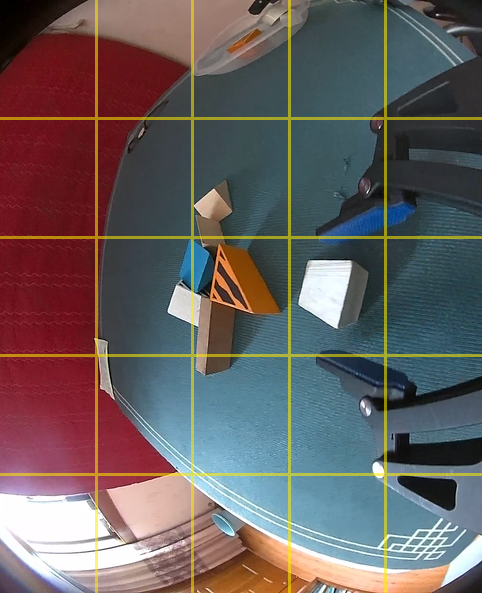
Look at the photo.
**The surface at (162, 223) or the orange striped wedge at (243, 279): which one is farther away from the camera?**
surface at (162, 223)

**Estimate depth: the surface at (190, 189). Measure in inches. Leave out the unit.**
9.3

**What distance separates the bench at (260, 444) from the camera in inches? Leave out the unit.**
6.4

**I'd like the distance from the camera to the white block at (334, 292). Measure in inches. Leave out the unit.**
4.3

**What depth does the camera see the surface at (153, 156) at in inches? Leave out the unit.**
12.9

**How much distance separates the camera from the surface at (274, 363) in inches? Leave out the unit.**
6.2

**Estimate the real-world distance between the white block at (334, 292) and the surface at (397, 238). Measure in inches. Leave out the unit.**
2.0

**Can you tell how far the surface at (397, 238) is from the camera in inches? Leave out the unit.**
4.2

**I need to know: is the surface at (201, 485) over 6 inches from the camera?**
yes

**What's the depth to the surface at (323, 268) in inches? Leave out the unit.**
4.6

